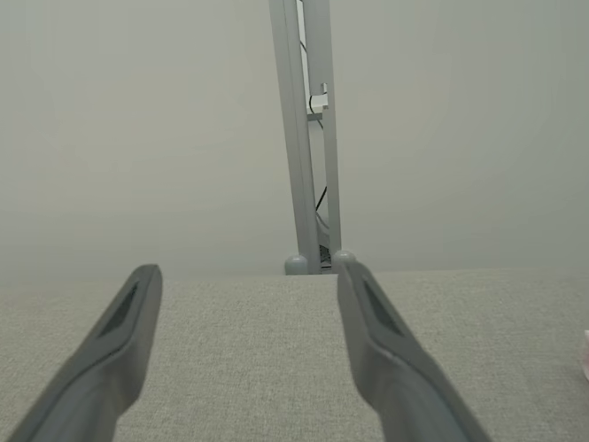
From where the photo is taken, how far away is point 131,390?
7.9 centimetres

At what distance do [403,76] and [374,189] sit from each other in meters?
0.158

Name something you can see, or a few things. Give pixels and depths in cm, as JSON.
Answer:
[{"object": "back wall", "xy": [221, 180], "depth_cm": 66.1}]

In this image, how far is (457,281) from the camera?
390 millimetres

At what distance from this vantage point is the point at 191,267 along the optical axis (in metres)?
0.725

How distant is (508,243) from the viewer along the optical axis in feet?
2.225

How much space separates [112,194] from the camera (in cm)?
67.8

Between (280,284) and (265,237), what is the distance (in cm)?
29.4

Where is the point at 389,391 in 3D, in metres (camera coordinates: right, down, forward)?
(0.016, 0.030, 0.077)

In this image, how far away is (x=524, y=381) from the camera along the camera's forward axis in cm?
26.4

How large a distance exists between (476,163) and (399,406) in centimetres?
61.3

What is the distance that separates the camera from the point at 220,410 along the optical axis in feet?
0.829

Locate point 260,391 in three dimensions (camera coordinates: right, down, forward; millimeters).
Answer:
(-21, 105, 265)

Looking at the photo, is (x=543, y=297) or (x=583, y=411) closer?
(x=583, y=411)

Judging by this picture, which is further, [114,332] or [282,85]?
[282,85]

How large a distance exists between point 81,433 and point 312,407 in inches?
8.19

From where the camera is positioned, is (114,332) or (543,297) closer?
(114,332)

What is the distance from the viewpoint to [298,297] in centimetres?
37.7
